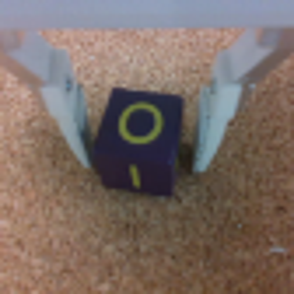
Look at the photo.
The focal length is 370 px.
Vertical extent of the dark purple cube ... 3 centimeters
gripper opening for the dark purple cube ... 3 centimeters
